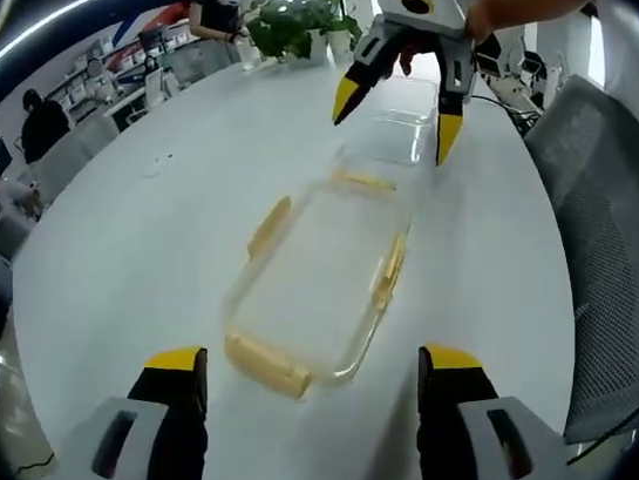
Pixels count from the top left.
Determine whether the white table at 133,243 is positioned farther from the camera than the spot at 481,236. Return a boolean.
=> True
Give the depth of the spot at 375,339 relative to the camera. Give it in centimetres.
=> That's 15.8 centimetres.
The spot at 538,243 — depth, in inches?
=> 6.7 inches or so.
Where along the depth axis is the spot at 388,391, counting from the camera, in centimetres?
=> Maybe 13.4 centimetres.
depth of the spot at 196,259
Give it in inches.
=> Somewhere near 9.0 inches.
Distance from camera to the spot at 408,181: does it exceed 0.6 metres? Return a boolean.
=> False
